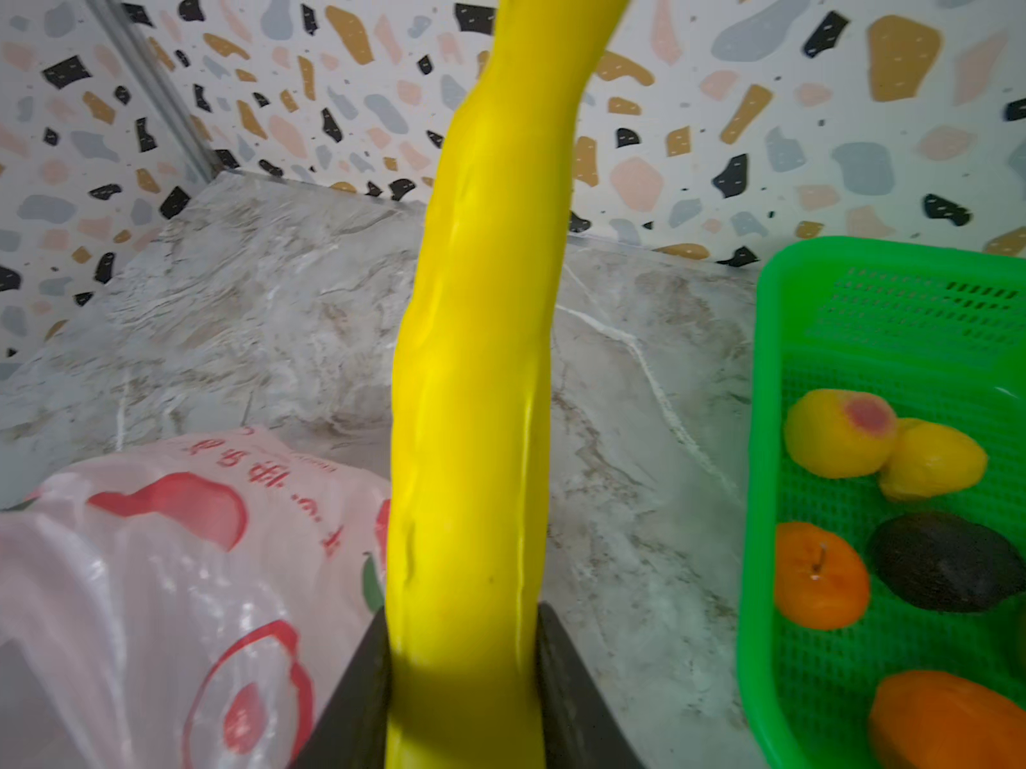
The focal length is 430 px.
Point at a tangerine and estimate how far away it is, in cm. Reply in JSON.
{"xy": [818, 575], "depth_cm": 26.9}
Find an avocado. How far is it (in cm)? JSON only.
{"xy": [948, 562], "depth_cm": 25.8}
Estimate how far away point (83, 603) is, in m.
0.14
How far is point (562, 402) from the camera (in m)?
0.42
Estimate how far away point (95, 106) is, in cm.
59.7
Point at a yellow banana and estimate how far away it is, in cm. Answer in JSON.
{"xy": [478, 366], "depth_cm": 7.4}
